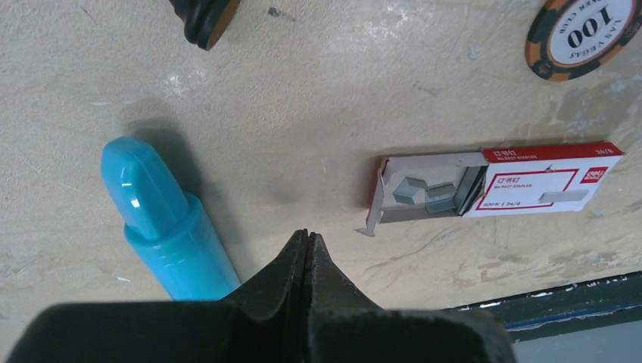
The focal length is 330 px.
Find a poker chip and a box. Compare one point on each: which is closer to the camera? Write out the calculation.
Poker chip: pixel (582, 29), depth ≈ 11.2 cm
Box: pixel (538, 179), depth ≈ 15.3 cm
Depths: 11.2 < 15.3
Closer to the camera: poker chip
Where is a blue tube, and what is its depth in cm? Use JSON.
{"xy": [170, 234], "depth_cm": 12.7}
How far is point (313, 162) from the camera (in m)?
0.145
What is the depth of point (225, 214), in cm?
16.3
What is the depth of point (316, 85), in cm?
11.9
